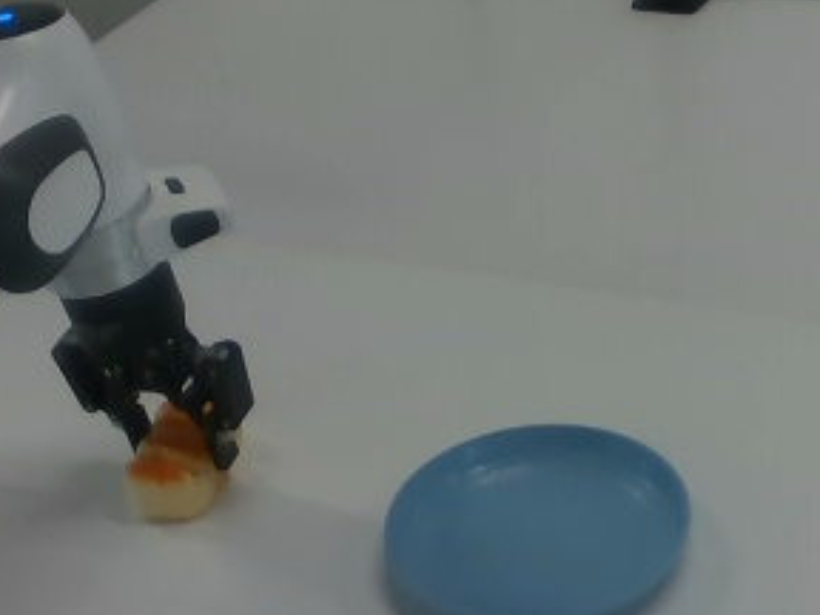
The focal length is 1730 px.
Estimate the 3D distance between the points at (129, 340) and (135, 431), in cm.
12.7
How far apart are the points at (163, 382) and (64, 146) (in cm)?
22.1
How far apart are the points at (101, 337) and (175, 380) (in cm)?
6.6
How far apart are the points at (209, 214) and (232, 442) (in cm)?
18.0
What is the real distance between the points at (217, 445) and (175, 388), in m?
0.058
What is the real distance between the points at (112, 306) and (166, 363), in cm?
6.7
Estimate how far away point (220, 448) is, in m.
1.202
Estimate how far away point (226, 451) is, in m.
1.204
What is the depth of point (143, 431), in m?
1.244
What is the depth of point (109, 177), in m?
1.063
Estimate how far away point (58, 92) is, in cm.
101.1
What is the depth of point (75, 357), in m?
1.201
